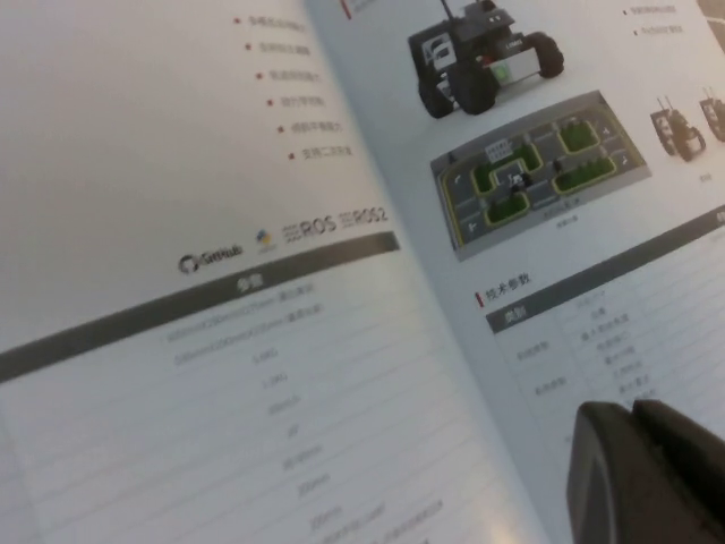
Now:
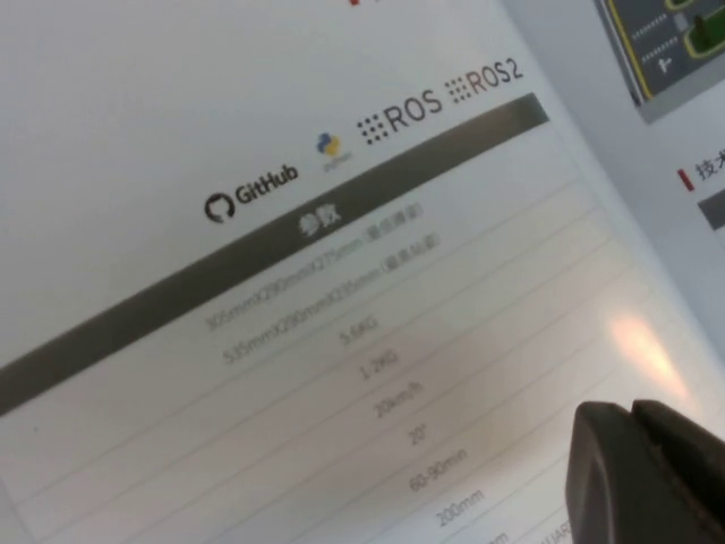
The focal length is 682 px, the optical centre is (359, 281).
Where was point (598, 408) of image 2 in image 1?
on the gripper
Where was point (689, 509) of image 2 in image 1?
on the gripper
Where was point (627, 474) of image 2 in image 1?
on the gripper
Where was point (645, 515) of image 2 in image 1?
on the gripper
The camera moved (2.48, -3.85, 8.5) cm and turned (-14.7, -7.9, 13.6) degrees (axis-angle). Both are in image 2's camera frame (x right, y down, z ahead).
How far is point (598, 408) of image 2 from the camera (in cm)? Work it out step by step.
Same point in image 1: it moves with the camera, so can't triangulate
Estimated depth: about 10.8 cm
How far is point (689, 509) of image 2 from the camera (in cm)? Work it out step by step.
Same point in image 1: it moves with the camera, so can't triangulate
Estimated depth: about 7.8 cm
